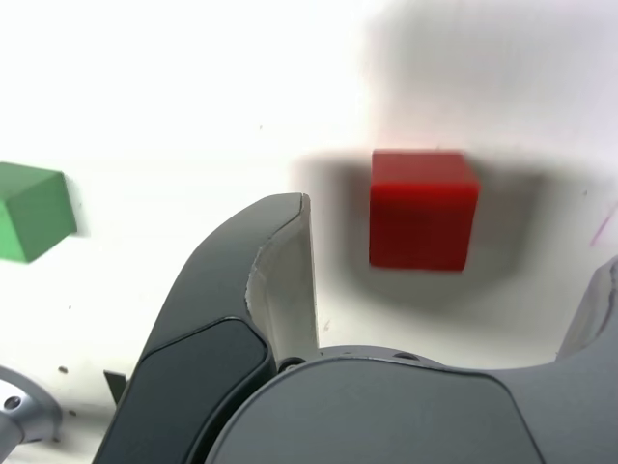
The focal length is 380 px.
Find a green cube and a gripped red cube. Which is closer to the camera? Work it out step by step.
Green cube: pixel (37, 217), depth ≈ 20.5 cm
Gripped red cube: pixel (423, 190), depth ≈ 14.5 cm
Comparison: 14.5 < 20.5
Closer to the camera: gripped red cube
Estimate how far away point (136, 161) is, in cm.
20.4
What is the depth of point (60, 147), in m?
0.207
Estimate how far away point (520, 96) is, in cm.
15.5
